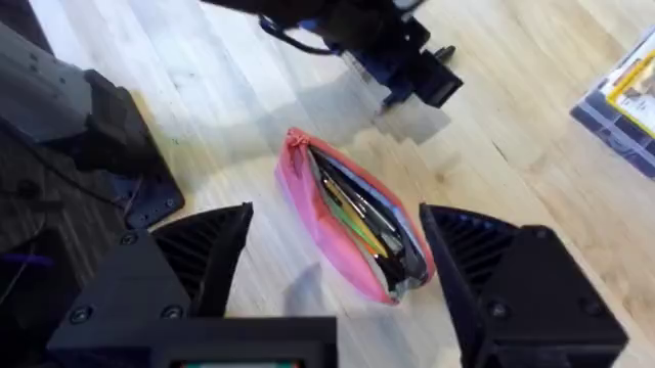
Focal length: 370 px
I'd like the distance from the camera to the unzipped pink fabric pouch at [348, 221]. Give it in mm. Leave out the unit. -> 430
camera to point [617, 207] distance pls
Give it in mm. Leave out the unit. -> 456
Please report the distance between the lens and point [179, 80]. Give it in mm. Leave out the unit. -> 532
